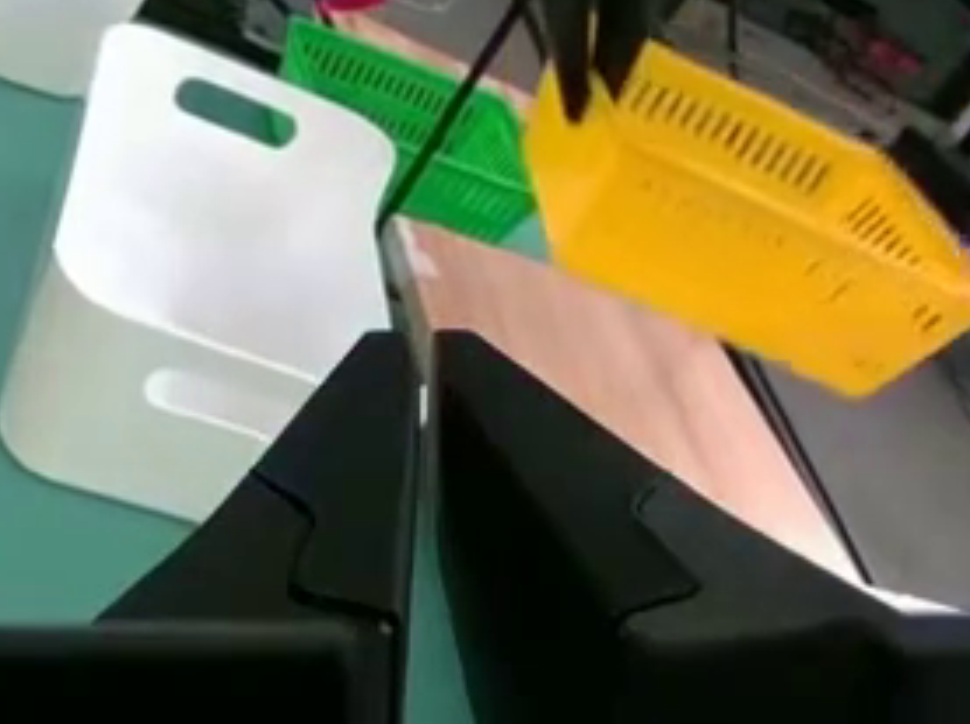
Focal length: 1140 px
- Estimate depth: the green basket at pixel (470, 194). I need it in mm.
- roughly 580 millimeters
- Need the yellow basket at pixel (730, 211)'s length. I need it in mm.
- roughly 162 millimeters
